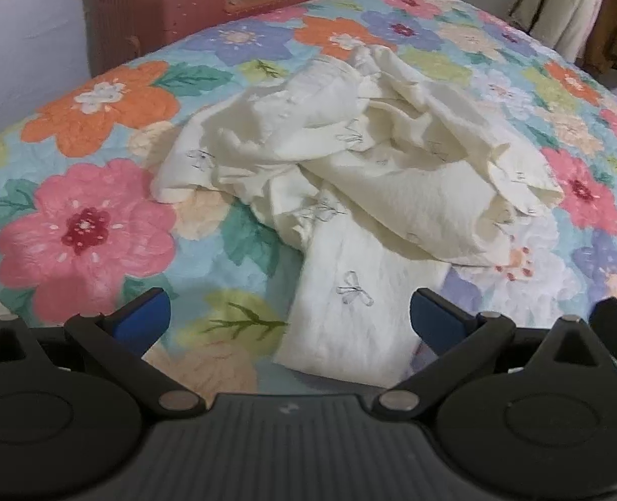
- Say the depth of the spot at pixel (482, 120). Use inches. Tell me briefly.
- Around 11.0in.
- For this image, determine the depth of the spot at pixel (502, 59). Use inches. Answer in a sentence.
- Its depth is about 24.4in.
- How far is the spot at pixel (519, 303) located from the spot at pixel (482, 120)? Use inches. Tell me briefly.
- roughly 6.3in
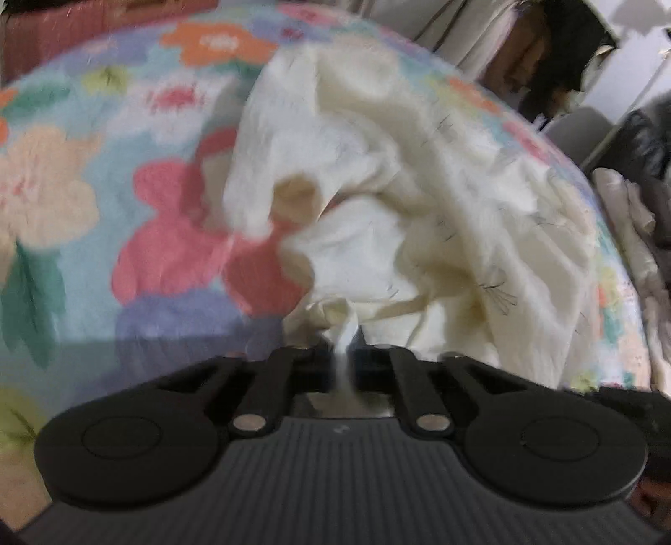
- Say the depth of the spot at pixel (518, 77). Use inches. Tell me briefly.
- Around 34.1in.
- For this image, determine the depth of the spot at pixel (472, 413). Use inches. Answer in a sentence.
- Its depth is about 2.6in.
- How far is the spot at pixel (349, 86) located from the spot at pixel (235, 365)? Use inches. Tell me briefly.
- roughly 10.5in
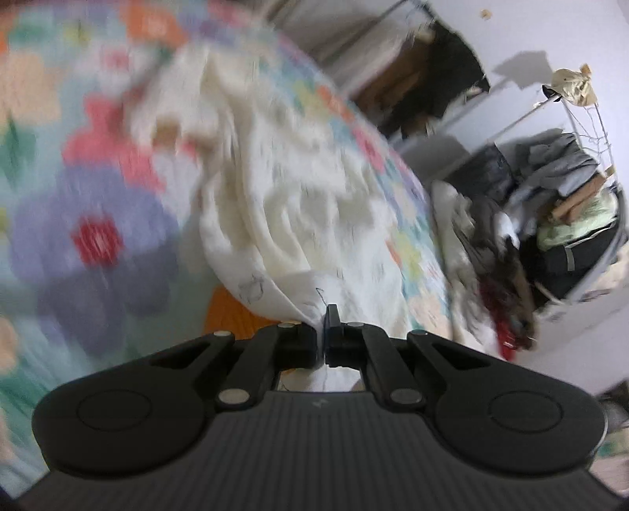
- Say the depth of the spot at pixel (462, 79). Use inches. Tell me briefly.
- Around 40.9in.
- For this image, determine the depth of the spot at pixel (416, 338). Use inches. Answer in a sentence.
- Its depth is about 3.6in.
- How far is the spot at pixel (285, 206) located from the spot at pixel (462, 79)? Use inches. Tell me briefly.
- roughly 46.7in
